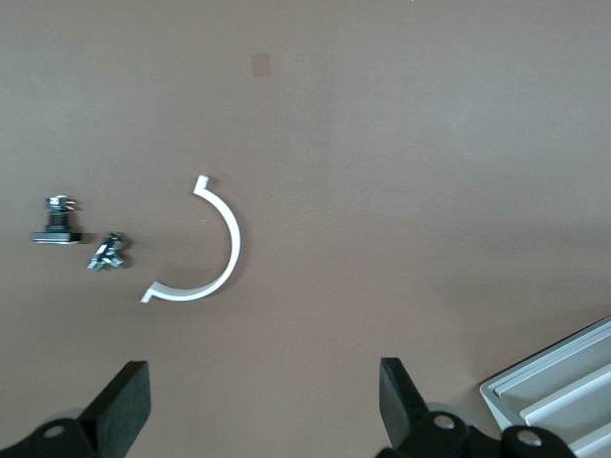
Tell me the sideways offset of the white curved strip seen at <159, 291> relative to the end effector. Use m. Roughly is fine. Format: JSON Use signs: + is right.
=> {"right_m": -0.17}
